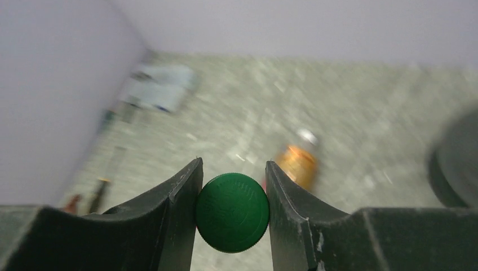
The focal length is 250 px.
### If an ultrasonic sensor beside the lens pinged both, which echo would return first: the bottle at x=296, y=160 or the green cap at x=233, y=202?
the green cap

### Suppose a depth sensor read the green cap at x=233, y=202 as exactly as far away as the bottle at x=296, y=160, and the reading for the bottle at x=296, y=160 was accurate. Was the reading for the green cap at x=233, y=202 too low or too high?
too high

